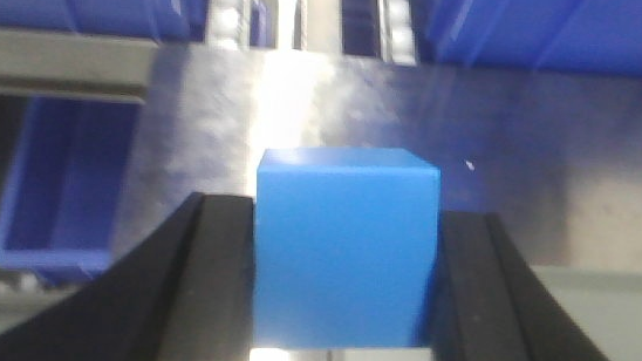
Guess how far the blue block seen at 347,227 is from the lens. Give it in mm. Approx. 104 millimetres.
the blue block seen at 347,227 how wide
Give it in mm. Approx. 33 millimetres.
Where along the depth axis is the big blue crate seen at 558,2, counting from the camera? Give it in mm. Approx. 463 millimetres.
